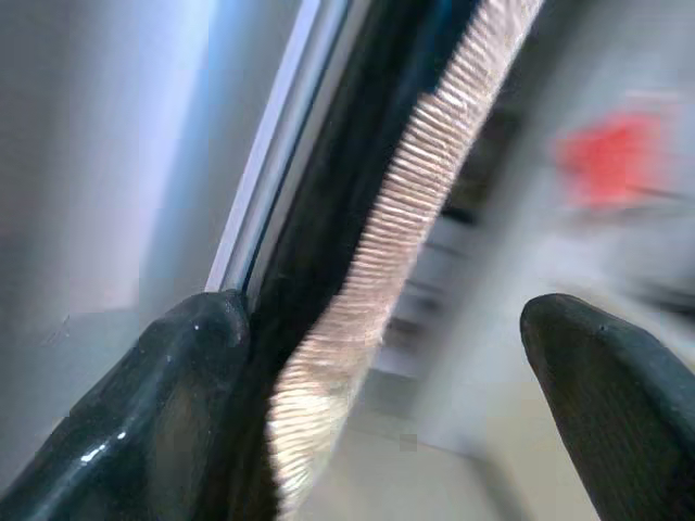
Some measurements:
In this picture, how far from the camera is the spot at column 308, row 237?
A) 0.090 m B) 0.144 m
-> A
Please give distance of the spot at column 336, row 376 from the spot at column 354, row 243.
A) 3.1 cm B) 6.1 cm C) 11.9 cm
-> A
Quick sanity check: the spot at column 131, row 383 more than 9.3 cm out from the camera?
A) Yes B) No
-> B
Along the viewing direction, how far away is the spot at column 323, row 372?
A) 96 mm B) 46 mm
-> A
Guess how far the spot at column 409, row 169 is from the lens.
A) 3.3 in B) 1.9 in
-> A
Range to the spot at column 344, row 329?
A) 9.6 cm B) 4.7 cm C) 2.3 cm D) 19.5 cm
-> A
